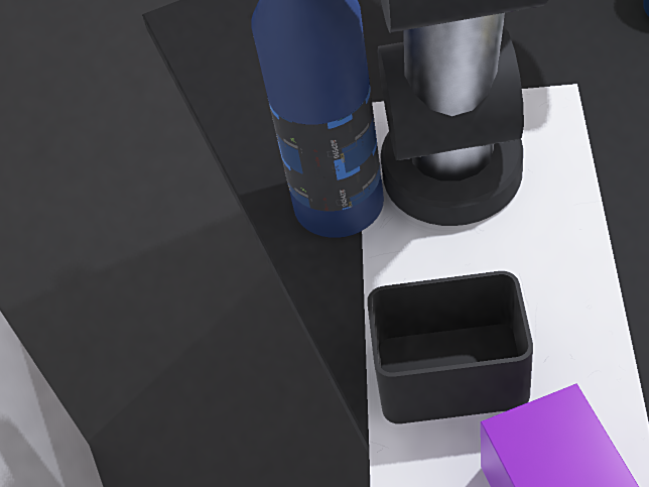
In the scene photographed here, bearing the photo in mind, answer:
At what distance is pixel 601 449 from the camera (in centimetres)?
76.1

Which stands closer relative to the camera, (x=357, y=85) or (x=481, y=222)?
(x=357, y=85)

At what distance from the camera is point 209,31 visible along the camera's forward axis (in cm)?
120.8

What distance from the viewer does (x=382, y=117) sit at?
109.2cm

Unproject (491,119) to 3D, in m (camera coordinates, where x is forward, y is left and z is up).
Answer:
(0.910, -0.143, 0.106)

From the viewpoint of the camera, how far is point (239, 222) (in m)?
2.12

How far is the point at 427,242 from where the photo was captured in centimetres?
98.9

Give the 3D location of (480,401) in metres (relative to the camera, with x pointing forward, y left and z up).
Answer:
(0.860, -0.126, -0.128)

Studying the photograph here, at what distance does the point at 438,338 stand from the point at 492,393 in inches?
3.45

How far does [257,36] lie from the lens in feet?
2.75

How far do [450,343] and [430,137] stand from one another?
0.18 meters

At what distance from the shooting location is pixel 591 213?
3.235 ft

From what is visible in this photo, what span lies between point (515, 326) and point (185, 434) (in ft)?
3.49

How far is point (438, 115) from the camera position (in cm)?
90.3

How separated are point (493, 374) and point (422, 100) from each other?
9.37 inches

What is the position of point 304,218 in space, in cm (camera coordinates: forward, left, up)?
(100.1, 1.8, 2.4)

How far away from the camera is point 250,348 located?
1935 mm

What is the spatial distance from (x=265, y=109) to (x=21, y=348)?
0.66m

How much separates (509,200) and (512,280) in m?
0.15
